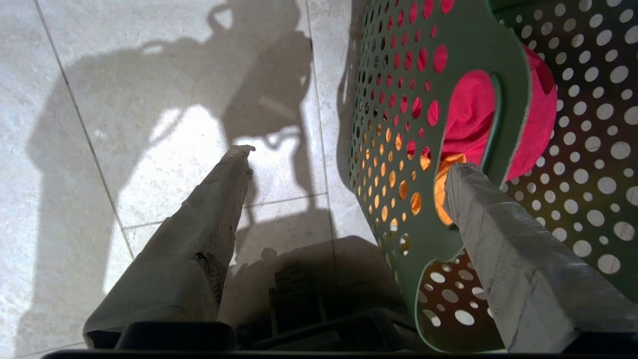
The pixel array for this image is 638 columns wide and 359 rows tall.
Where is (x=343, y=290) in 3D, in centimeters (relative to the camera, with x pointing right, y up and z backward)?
(5.2, -22.6, -67.6)

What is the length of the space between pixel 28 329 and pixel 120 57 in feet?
1.641

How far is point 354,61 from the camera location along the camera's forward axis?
21.65 inches

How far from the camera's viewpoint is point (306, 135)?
57.0 cm

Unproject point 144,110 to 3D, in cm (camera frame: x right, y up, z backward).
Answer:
(-26.9, 11.2, -50.0)

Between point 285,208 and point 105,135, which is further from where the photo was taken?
point 285,208

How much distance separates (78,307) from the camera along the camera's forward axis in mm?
569

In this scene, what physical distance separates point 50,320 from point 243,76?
545 mm

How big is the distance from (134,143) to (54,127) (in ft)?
0.356

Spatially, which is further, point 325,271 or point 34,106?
point 325,271

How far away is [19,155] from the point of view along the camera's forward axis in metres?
0.479

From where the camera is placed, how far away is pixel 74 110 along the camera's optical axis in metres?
0.479

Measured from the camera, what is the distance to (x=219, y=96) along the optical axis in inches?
20.43

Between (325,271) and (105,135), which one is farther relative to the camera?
(325,271)

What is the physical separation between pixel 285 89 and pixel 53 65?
33.2 cm

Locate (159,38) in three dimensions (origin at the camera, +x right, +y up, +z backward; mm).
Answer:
(-234, 213, -477)

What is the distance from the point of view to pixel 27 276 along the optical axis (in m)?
0.533

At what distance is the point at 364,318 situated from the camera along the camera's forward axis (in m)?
0.435

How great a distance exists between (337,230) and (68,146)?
1.541ft

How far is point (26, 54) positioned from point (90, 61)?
0.252 ft

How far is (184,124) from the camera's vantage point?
1.703ft
